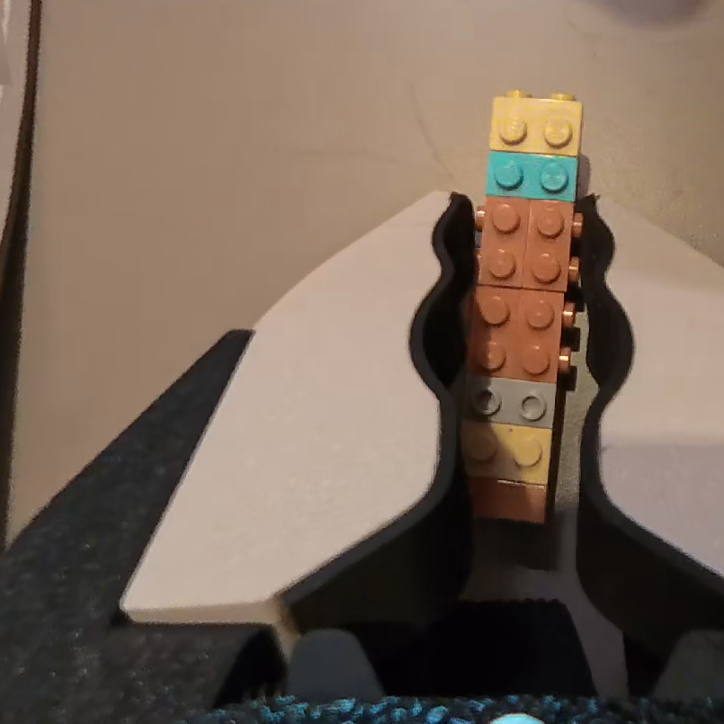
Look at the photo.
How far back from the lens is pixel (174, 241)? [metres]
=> 0.166 m.
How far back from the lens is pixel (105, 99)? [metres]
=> 0.173 m.
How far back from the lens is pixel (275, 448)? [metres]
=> 0.082 m.
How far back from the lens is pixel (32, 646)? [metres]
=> 0.070 m.
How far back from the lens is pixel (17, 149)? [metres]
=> 0.174 m.
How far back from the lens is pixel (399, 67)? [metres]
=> 0.153 m.
